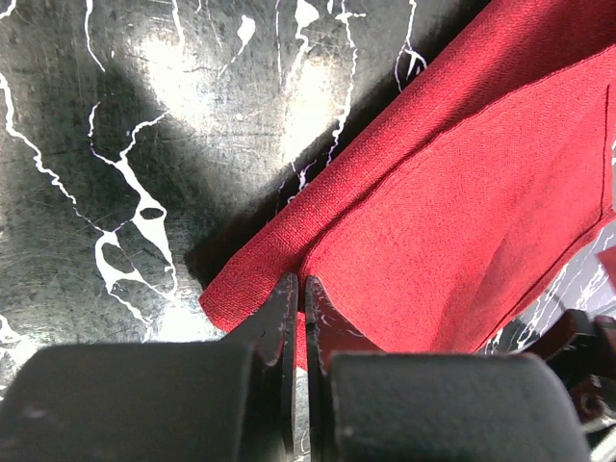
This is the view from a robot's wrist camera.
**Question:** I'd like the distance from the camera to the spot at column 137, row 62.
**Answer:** about 4.1 in

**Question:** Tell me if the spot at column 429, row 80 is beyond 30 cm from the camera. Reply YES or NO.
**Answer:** NO

